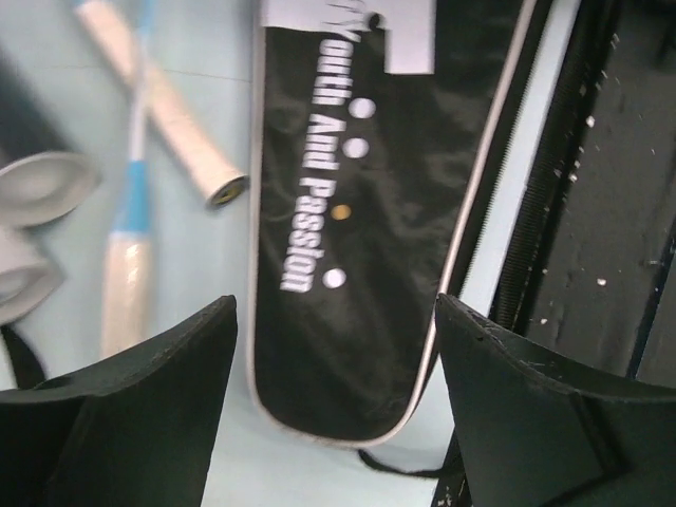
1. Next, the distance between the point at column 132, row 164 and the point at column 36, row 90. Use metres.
0.128 m
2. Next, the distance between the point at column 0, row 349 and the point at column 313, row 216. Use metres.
0.260 m
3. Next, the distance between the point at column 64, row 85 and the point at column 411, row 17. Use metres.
0.248 m
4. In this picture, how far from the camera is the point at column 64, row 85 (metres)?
0.295 m
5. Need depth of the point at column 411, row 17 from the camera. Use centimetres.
24.1 cm
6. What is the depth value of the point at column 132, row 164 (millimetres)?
247 mm
